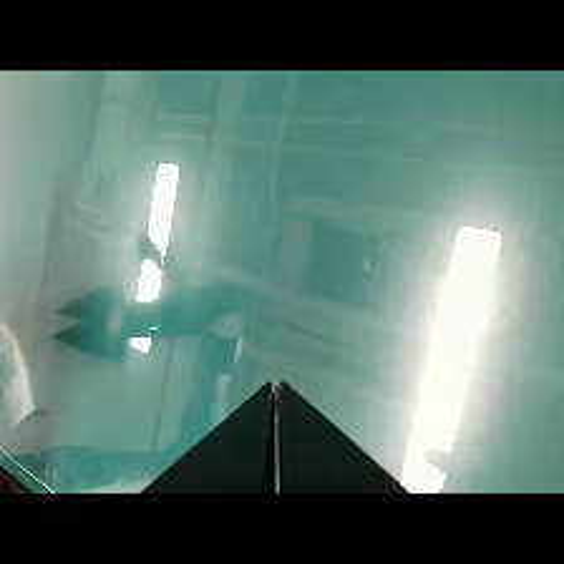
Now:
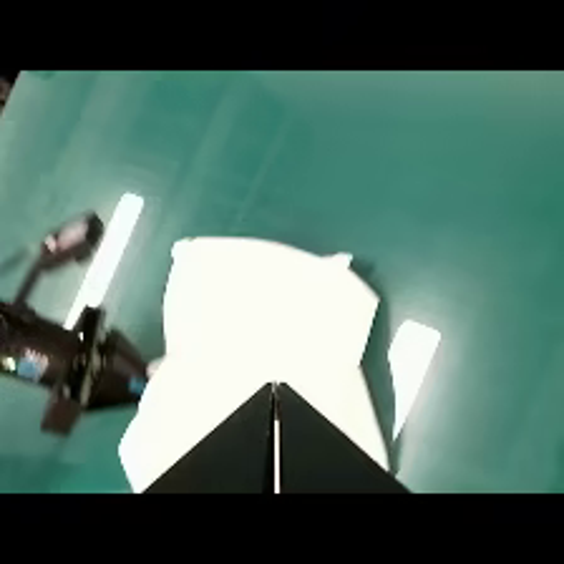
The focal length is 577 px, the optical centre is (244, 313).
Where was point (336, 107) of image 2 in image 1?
out of view
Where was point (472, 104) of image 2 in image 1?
out of view
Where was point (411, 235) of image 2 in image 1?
[344, 113]
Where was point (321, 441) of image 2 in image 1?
on the gripper
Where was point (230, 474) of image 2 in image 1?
on the gripper
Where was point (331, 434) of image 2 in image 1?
on the gripper
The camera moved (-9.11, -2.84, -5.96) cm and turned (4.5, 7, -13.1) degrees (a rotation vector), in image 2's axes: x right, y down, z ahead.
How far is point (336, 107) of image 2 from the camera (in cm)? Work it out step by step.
In image 1: out of view, so can't triangulate
Depth ≈ 52.9 cm
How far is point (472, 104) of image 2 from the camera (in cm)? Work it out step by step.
In image 1: out of view, so can't triangulate
Depth ≈ 46.2 cm
